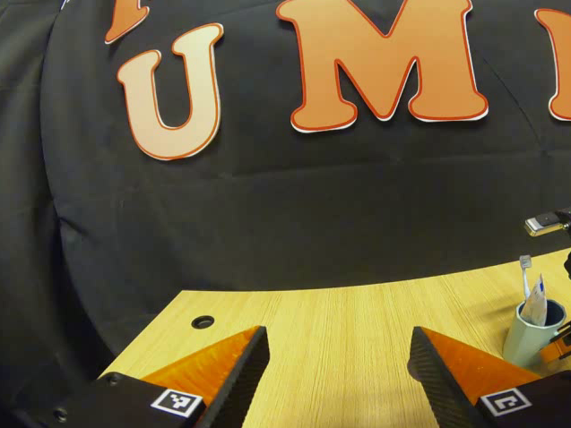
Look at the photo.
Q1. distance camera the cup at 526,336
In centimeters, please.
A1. About 26.6 centimeters

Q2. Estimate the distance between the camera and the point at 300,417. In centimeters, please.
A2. About 33.2 centimeters

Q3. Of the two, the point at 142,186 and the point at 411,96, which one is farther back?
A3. The point at 142,186

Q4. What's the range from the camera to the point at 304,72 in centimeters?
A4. About 47.7 centimeters

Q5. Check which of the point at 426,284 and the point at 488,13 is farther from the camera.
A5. The point at 426,284

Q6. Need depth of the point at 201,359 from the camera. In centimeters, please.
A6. About 11.1 centimeters

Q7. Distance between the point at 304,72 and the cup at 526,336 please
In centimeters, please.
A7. About 63.0 centimeters

